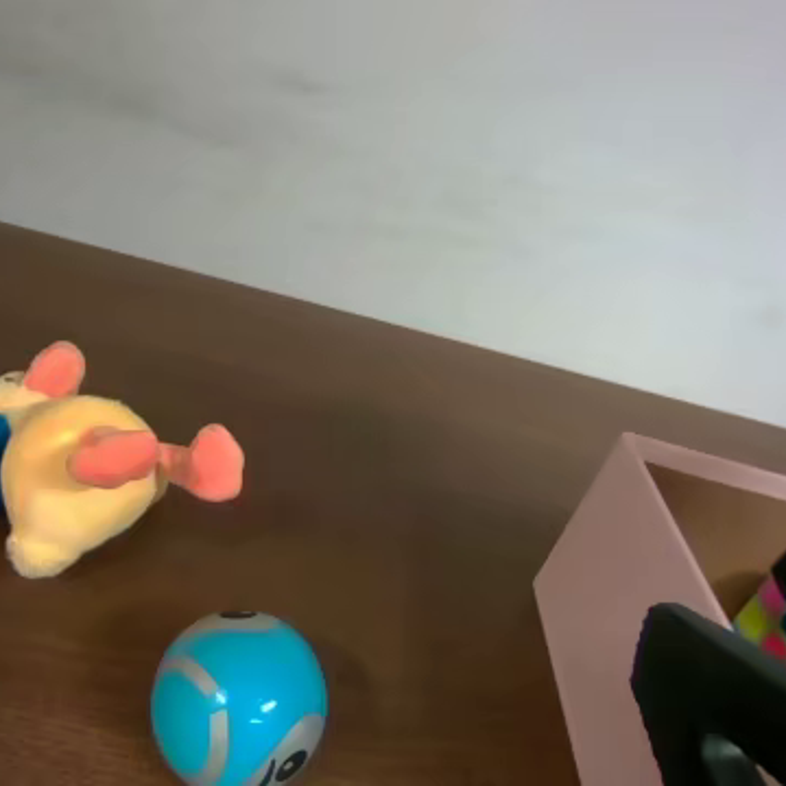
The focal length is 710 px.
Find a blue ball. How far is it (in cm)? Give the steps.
Pixel: (239, 684)
Edge pixels: (151, 698), (326, 698)
Size in the image = 326 - 151 = 175 px
Actual size ~ 5.6 cm
Distance = focal length * actual size / size in the image = 710 * 5.6 / 175 = 22.7 cm
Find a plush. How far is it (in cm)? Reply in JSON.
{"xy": [64, 457], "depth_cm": 27.7}
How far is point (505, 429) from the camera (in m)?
0.514
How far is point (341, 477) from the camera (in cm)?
41.5
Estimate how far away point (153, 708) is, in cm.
22.9
